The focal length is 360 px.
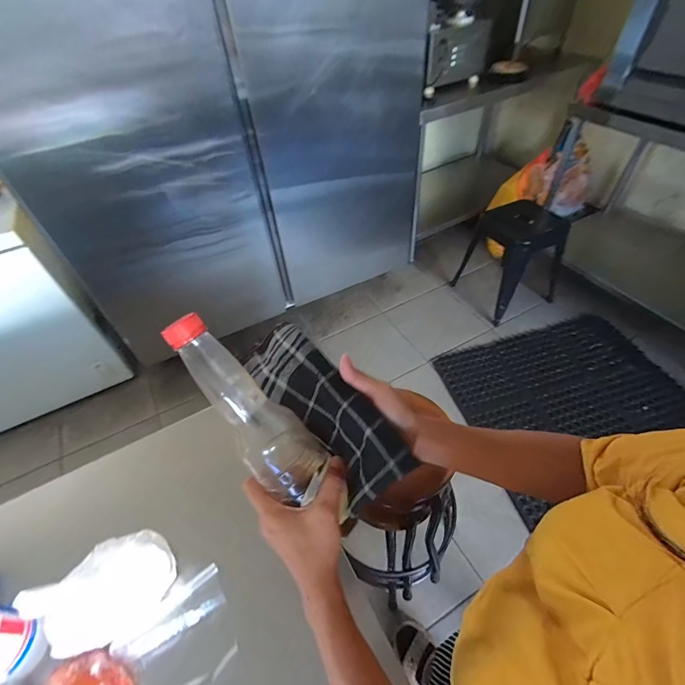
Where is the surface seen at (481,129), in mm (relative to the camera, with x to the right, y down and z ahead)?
(857, -1311, 2227)

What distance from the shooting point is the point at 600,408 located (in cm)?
144.6

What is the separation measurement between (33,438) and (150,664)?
1630mm

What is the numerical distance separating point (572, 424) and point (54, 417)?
2193mm

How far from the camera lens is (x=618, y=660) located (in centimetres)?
18.4

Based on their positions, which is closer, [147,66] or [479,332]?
[147,66]

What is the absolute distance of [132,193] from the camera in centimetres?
128.9

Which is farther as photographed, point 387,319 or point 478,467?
point 387,319

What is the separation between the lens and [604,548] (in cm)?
22.3

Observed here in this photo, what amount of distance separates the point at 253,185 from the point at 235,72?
1.164ft

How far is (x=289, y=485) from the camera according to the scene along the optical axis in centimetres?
34.1

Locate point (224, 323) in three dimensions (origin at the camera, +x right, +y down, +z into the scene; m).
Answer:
(-0.572, -0.094, 1.758)

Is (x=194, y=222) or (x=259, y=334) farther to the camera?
(x=259, y=334)

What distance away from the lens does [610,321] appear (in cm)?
170.4

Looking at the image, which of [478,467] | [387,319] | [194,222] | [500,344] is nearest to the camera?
[478,467]

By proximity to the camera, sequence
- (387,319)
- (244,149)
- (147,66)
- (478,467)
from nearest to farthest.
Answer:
(478,467) < (147,66) < (244,149) < (387,319)

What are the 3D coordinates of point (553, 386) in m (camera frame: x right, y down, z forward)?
(0.884, 0.185, 1.521)

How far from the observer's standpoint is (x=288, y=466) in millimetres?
392

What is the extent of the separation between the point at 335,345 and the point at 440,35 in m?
1.454

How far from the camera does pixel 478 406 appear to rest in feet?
4.834

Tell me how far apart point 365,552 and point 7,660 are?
747mm

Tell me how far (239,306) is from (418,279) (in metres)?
0.965

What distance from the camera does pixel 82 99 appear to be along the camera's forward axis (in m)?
1.057
